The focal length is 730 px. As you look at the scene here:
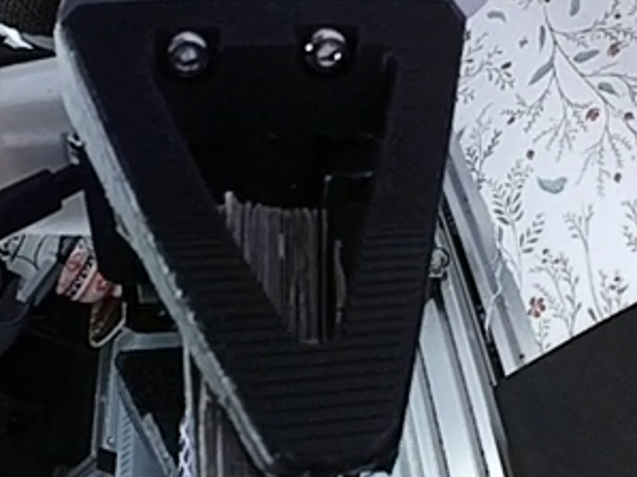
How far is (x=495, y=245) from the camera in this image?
0.51 meters

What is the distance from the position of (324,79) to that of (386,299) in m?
0.04

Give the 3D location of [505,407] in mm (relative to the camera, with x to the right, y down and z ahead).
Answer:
(114, 101, 422)

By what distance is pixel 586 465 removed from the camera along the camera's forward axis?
0.37 metres

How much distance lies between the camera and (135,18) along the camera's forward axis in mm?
104

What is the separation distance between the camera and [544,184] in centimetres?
49.8

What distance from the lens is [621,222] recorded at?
432mm

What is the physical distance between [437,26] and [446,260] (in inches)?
17.04

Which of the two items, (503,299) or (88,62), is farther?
(503,299)

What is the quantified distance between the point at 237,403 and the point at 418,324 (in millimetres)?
24

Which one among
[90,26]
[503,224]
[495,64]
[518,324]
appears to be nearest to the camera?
[90,26]

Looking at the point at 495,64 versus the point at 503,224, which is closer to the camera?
the point at 503,224

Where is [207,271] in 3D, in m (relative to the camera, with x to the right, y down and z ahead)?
(-0.013, 0.004, 0.086)

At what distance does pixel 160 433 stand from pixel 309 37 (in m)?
0.09

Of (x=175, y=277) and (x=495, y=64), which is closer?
(x=175, y=277)

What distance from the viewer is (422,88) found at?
10.7cm

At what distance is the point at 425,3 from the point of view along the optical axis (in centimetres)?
11.2

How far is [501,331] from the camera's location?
472 mm

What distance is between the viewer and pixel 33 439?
336.1 centimetres

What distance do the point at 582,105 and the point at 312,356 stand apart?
0.47 m

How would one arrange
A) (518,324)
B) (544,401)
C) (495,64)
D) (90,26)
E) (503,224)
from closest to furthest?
(90,26)
(544,401)
(518,324)
(503,224)
(495,64)

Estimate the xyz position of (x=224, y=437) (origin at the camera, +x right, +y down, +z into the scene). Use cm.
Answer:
(-1.0, 2.2, 7.8)

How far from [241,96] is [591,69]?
461mm
